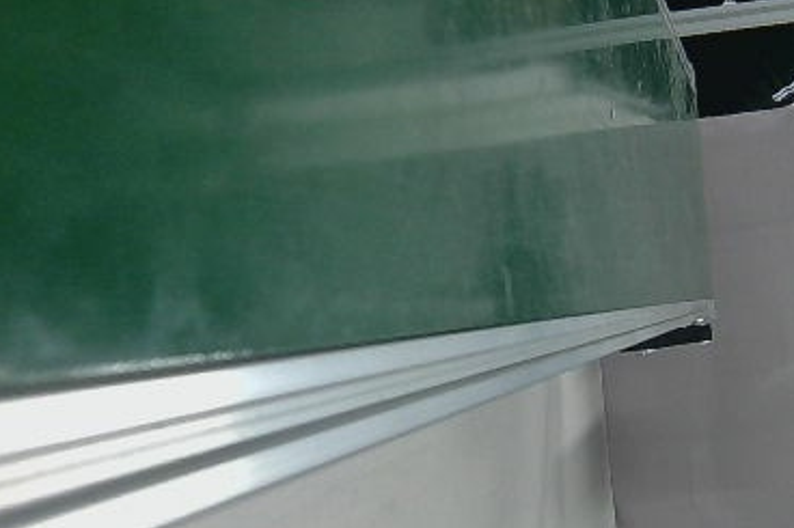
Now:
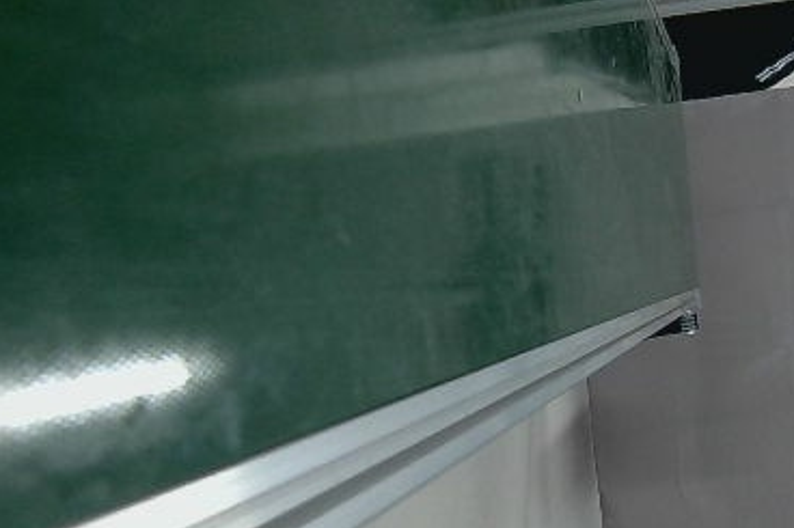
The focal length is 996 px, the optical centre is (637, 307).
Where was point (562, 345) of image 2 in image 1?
[577, 323]
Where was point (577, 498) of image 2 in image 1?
[591, 507]
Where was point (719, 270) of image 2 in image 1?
[733, 284]
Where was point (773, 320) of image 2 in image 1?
[786, 333]
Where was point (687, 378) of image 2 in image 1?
[701, 390]
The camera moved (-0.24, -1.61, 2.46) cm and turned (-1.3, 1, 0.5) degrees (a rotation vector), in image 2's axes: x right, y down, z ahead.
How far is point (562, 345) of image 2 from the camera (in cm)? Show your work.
Same point in image 1: (577, 323)
Lens distortion: small
With the camera's turn undone = (577, 323) rotated by (1.3, -1, -0.5) degrees = (560, 301)
Parallax in y = 301 - 345 = -44 px
Pixels from centre = 301 - 307 = -6 px
Depth = (focal length × move down - pixels from centre × move ahead) / parallax = (996 × (-1.61) - (-6) × 2.46) / (-44) = (-1603.56 - (-14.76)) / (-44) = -1588.8 / (-44) = 36.1 cm
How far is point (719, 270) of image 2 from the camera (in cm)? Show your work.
Same point in image 1: (733, 284)
Lens distortion: small
With the camera's turn undone = (733, 284) rotated by (1.3, -1, -0.5) degrees = (715, 261)
Parallax in y = 261 - 270 = -9 px, too small to triangulate
Depth ≈ 143.0 cm
